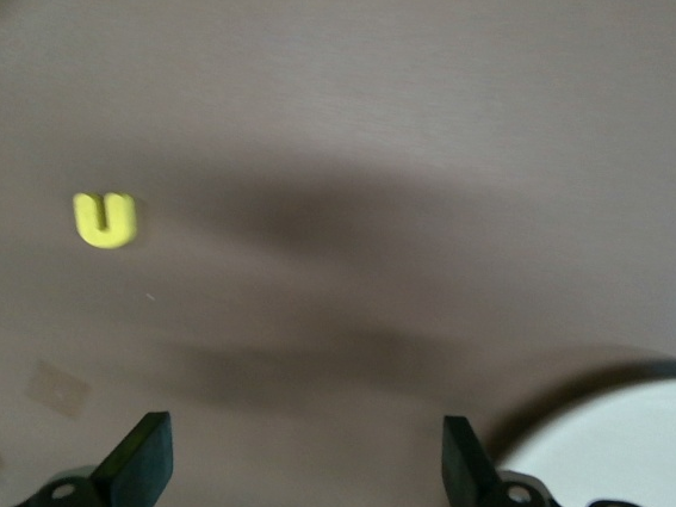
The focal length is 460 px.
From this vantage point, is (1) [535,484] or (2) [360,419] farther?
(2) [360,419]

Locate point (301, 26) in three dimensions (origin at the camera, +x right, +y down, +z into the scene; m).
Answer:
(-0.016, -0.097, 0.198)

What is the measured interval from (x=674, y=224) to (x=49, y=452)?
33.2 centimetres

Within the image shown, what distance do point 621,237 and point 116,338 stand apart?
247 mm

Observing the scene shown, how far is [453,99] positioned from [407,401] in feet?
0.474

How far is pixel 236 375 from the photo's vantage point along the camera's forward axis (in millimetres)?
231

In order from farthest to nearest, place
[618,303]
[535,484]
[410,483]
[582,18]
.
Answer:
[410,483]
[618,303]
[582,18]
[535,484]

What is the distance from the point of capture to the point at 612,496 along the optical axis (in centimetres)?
22.9

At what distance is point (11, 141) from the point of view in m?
0.213

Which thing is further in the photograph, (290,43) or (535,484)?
(290,43)

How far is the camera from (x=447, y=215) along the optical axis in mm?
210

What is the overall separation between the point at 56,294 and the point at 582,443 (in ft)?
0.884

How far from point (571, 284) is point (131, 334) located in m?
0.214

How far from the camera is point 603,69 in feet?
0.639

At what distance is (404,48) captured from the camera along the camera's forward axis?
19.7 cm

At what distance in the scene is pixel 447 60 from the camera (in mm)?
197

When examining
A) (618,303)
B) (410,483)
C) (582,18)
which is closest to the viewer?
(582,18)

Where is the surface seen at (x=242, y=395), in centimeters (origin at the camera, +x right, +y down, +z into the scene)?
(-4.8, 7.2, 23.3)

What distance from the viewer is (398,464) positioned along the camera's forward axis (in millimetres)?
237

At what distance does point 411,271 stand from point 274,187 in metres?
0.074

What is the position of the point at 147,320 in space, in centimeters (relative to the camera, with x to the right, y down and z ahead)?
(-9.4, 3.3, 22.8)

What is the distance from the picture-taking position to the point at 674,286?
0.692 ft
